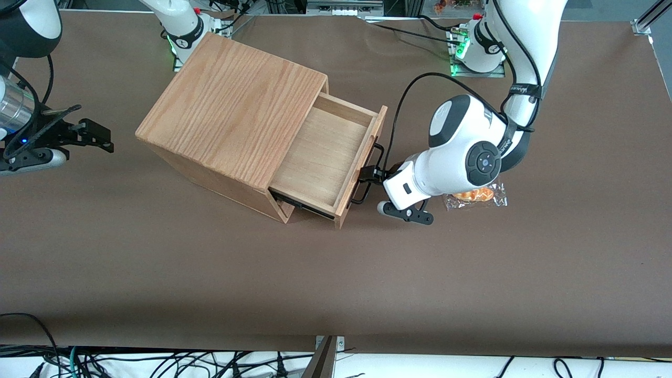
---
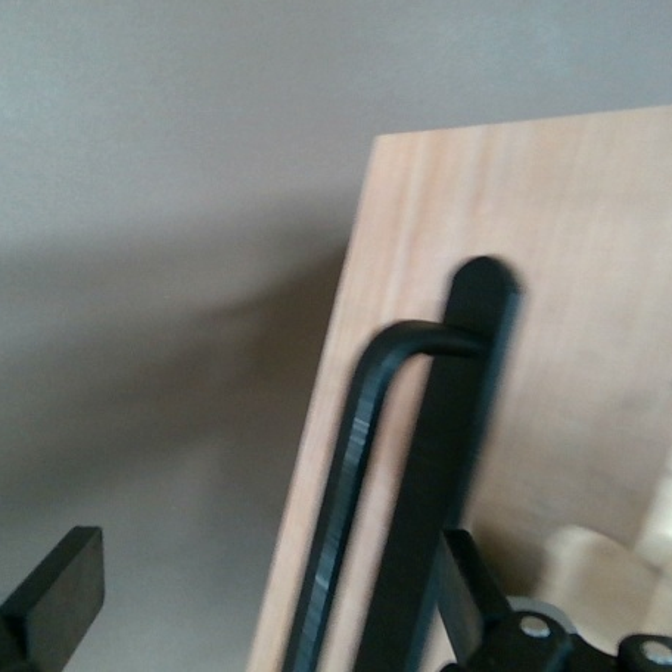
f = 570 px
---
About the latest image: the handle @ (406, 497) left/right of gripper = right
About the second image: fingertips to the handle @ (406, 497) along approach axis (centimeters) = 1.4
